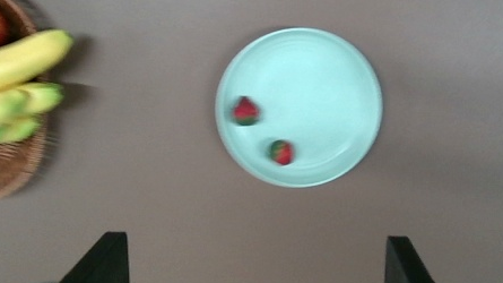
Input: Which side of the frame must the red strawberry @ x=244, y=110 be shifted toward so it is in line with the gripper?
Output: Right
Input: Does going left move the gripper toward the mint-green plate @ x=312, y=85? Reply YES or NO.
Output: NO
